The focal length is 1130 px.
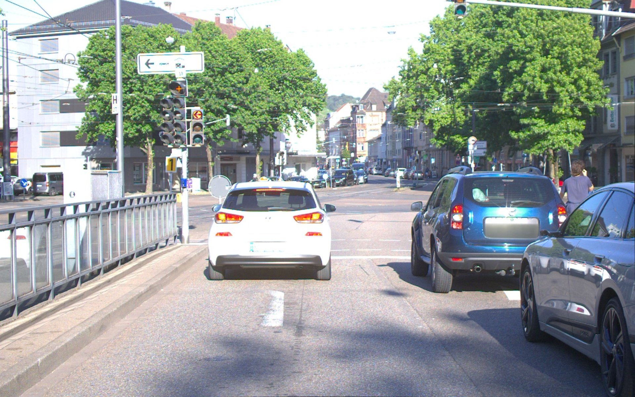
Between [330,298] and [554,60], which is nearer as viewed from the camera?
[330,298]

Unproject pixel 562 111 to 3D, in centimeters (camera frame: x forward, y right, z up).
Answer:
(7329, 1600, 534)

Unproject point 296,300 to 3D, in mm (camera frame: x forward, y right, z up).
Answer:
(14062, -238, -1307)

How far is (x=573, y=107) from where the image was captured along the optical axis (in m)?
73.0

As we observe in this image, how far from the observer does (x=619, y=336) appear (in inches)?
299

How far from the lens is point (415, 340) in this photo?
10.6 metres

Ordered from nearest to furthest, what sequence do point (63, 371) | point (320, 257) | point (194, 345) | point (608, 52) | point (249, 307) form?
point (63, 371), point (194, 345), point (249, 307), point (320, 257), point (608, 52)

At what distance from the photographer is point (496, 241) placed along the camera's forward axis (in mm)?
14140

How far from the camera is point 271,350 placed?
999 centimetres

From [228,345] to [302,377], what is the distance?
171 cm

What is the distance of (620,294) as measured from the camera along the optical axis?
7.47 m

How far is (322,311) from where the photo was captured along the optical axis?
12790mm

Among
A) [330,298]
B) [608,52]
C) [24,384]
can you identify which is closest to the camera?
[24,384]

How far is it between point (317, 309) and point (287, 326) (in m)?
1.50

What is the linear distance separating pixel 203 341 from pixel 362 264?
31.6 feet

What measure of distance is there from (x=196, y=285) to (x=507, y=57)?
6379cm

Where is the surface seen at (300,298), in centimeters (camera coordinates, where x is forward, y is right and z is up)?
(1425, -19, -130)

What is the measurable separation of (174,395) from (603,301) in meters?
3.07

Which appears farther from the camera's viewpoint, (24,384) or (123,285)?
(123,285)

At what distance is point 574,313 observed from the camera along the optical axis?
8.80 m

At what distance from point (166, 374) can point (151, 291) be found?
5.17 m

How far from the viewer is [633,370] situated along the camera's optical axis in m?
7.09

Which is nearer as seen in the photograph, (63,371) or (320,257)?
(63,371)
